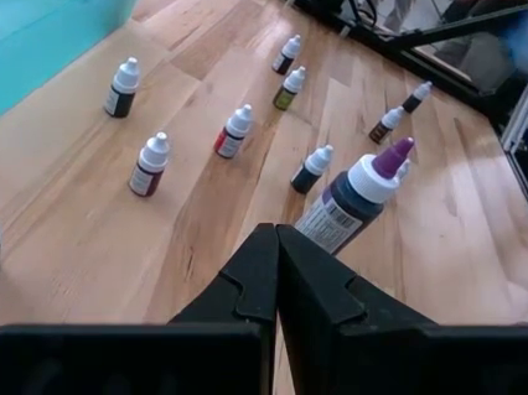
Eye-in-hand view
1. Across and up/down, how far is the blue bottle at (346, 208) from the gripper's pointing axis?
5.0cm right / 4.3cm down.
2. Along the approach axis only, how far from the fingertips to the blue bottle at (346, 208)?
11.9cm.
